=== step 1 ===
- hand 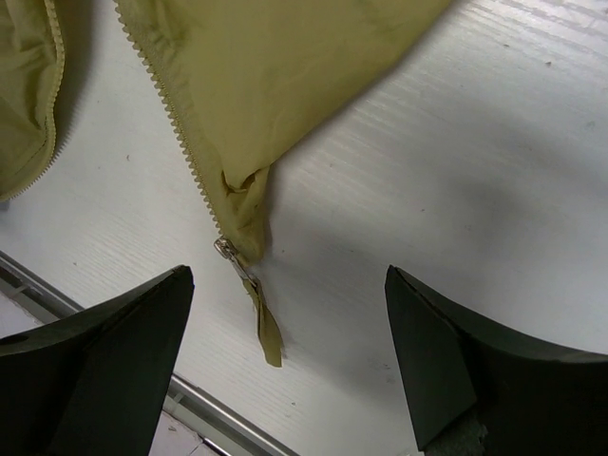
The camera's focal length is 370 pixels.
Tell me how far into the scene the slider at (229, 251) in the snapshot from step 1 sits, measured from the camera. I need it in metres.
0.186
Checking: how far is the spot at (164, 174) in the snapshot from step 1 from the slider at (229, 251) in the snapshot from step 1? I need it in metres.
0.052
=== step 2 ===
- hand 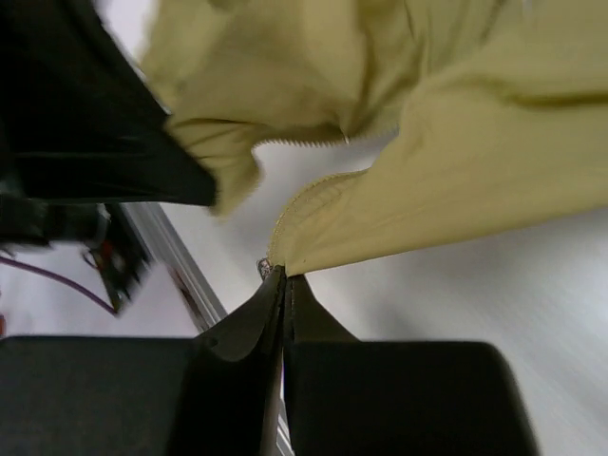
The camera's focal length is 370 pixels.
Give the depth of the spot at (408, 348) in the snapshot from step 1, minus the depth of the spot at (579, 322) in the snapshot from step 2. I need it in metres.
-0.067
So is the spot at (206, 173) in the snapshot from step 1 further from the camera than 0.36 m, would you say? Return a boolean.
false
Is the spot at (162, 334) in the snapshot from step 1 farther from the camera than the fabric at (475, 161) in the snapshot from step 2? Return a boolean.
false
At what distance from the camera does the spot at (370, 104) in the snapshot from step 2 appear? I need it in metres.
0.236
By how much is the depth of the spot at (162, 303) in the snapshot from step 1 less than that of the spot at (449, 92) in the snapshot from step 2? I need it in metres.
0.083
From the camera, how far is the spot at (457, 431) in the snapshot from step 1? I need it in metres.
0.082
